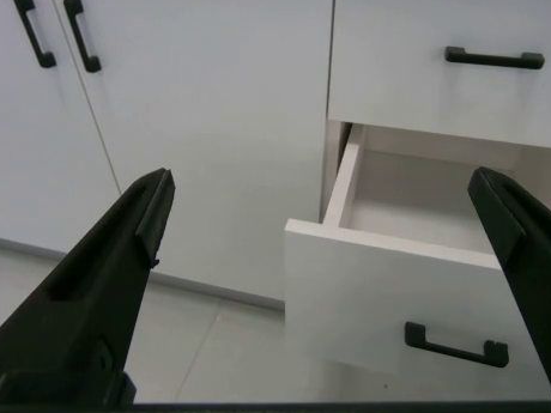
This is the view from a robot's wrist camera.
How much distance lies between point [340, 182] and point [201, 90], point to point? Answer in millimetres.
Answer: around 241 mm
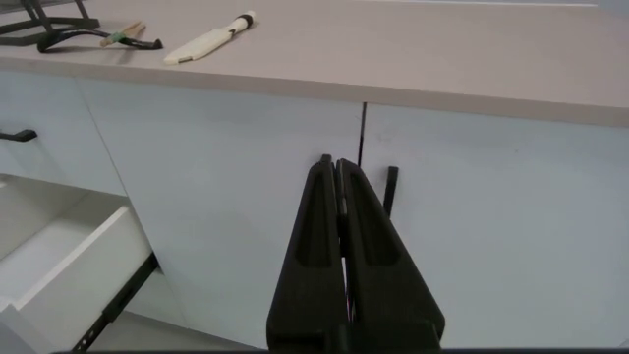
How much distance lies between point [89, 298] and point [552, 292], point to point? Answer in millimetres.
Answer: around 711 mm
